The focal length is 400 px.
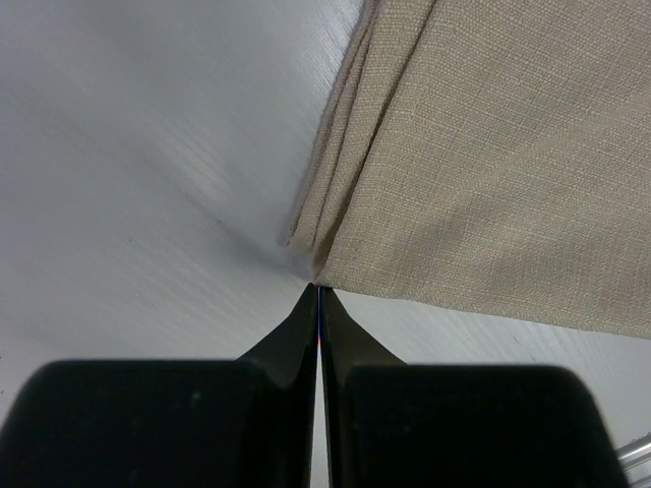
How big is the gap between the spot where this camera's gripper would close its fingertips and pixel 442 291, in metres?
0.049

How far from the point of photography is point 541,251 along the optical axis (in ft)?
0.491

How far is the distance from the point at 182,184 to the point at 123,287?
0.049 metres

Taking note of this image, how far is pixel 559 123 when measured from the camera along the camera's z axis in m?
0.125

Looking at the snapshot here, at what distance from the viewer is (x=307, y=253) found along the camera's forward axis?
147mm

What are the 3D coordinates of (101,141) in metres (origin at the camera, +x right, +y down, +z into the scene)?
(-0.068, -0.033, 0.121)

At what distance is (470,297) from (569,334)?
2.70 inches

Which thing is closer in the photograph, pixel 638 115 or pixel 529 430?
pixel 529 430

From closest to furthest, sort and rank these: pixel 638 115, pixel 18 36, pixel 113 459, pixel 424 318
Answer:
pixel 113 459
pixel 18 36
pixel 638 115
pixel 424 318

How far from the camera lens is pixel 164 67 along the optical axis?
0.113 metres

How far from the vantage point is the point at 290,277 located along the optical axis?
15.3 cm

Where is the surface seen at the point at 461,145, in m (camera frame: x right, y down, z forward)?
(0.044, -0.033, 0.128)

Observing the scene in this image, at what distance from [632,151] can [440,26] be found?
82 millimetres

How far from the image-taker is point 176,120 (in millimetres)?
120

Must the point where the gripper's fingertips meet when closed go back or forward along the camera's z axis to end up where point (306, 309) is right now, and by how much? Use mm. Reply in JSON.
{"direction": "back", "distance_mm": 33}

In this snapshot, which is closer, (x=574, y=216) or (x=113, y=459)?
(x=113, y=459)

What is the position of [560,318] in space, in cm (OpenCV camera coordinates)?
(9.9, 2.9, 16.3)

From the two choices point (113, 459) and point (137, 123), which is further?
point (137, 123)

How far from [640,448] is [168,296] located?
0.966ft

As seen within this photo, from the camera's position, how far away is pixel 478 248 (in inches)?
5.74

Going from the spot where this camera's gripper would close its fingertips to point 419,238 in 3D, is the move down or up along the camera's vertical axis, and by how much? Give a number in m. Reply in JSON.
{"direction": "up", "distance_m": 0.022}

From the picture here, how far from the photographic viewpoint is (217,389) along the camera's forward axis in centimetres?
3.2

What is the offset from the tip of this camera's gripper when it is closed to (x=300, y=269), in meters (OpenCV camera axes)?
(-0.005, -0.010, 0.002)

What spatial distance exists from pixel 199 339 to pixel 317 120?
0.329 ft

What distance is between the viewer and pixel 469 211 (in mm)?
139

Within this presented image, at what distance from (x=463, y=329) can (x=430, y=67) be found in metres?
0.112

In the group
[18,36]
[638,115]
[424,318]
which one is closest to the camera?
[18,36]
